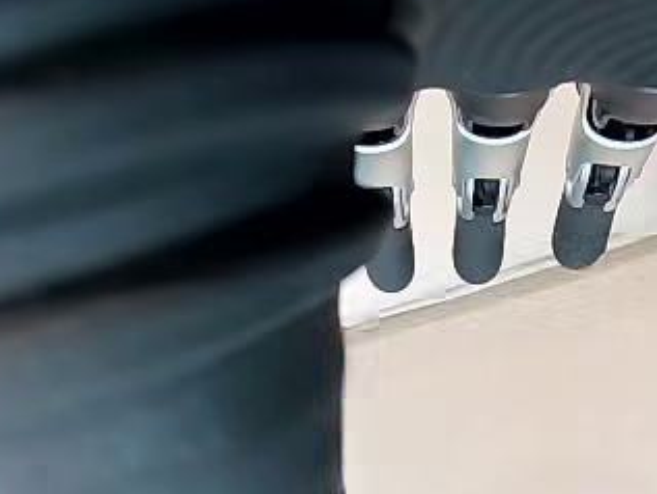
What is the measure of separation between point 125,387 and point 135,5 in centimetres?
2.9

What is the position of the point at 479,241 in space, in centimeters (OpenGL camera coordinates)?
(4.7, 0.2, -19.1)

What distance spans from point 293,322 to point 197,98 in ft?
0.073

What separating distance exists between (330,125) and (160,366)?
2.6cm

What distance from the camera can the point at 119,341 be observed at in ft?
0.176

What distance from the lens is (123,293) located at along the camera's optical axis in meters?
0.053

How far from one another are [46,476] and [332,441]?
0.028m

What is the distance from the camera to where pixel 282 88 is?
2.11 inches

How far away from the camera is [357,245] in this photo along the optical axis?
6.4 centimetres

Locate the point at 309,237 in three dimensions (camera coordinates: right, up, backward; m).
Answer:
(-0.002, 0.001, -0.060)

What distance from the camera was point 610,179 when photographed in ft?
0.486

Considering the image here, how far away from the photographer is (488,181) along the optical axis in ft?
0.532

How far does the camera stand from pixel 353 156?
6.5cm

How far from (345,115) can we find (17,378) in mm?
35

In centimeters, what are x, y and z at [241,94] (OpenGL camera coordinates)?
(-0.6, 1.2, -5.2)

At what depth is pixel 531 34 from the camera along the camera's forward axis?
0.242 ft

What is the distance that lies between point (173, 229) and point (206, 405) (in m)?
0.016

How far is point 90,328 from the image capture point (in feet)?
0.174
